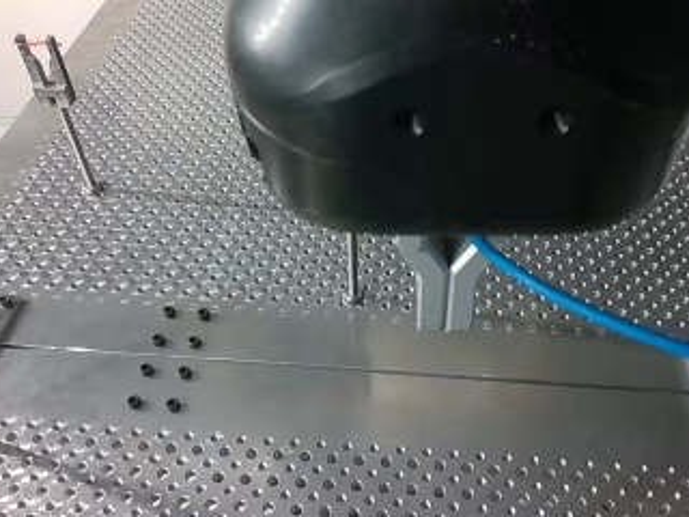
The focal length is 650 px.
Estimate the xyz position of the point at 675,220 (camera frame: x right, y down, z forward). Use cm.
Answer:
(33.8, -3.9, 65.1)

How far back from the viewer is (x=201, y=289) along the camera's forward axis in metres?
0.604

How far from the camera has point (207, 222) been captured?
66.5cm

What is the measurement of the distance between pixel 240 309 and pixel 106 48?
0.498m

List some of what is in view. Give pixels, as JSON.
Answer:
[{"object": "clip", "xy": [46, 65]}]

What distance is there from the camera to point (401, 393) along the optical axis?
1.710 ft

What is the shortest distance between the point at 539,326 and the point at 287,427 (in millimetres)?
233

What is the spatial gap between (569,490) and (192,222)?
0.425 meters

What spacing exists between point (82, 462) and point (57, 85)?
0.329m

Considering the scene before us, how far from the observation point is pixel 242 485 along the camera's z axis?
0.473 m

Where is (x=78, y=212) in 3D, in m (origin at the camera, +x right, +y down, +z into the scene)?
(-0.264, -0.046, 0.680)

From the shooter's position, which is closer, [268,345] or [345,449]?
[345,449]

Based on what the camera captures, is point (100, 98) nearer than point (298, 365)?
No

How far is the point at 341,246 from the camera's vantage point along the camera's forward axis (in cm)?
63.9

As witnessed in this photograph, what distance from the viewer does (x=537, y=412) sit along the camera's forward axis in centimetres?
50.5

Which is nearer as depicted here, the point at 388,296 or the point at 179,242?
the point at 388,296

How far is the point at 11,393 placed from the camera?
0.535 metres

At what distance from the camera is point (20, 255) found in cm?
64.0
